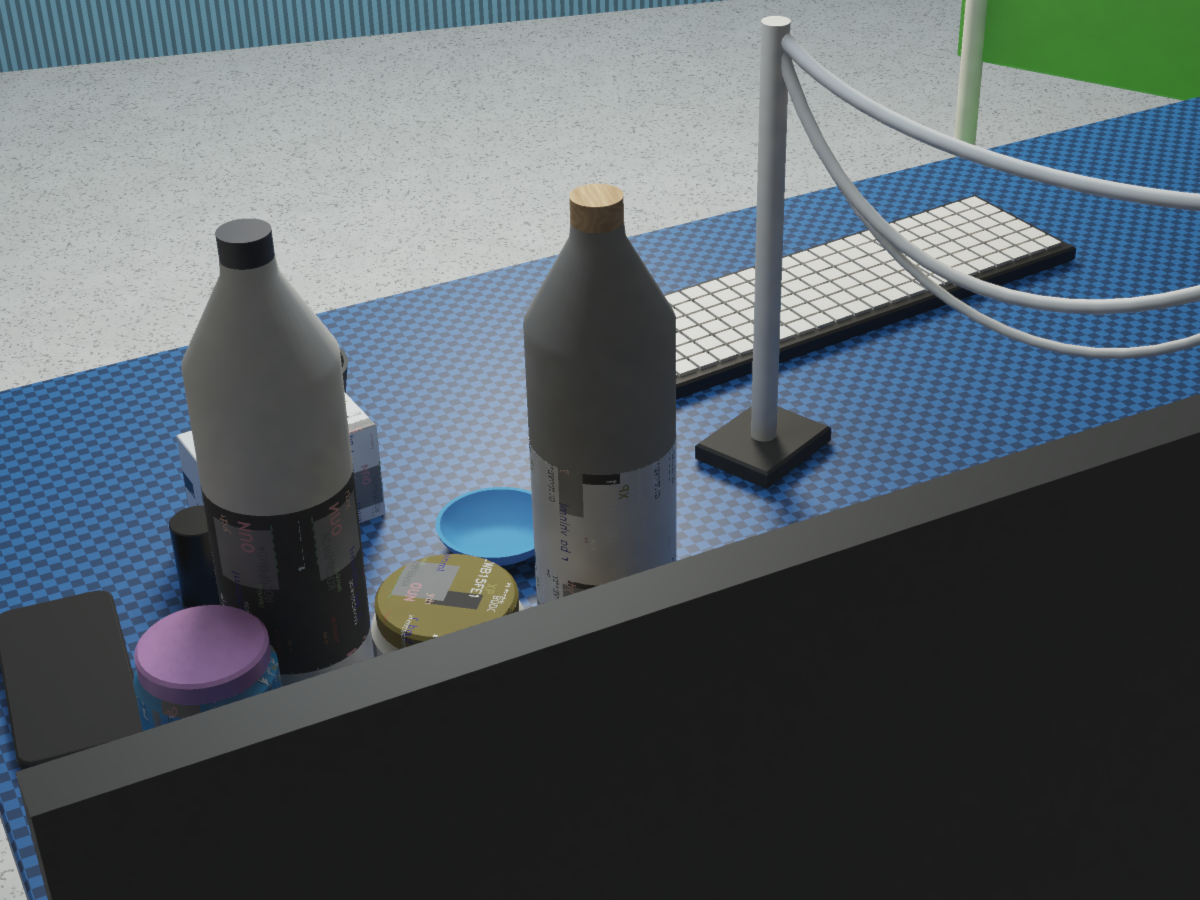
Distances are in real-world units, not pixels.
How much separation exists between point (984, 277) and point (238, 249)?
77.5 centimetres

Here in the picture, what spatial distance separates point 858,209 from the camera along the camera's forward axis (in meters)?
1.224

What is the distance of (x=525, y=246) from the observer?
11.172 ft

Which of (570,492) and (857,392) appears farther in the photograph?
(857,392)

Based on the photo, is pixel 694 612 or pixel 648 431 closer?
pixel 694 612

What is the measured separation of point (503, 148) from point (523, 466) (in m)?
2.479

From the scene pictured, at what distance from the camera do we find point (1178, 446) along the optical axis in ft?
2.149

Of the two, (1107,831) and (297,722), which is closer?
(297,722)

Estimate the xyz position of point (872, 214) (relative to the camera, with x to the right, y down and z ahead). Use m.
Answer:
(0.177, -0.153, 1.221)

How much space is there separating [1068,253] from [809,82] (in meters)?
2.487

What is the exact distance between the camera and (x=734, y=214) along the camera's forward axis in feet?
5.643

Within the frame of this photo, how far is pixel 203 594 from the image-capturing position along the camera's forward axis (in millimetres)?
1229

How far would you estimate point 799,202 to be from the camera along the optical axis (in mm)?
1738

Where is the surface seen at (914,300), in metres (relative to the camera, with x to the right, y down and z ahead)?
(0.258, -0.123, 1.546)

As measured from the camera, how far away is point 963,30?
2.369 m

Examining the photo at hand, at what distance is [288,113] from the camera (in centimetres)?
394.9

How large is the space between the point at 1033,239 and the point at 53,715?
3.037 feet

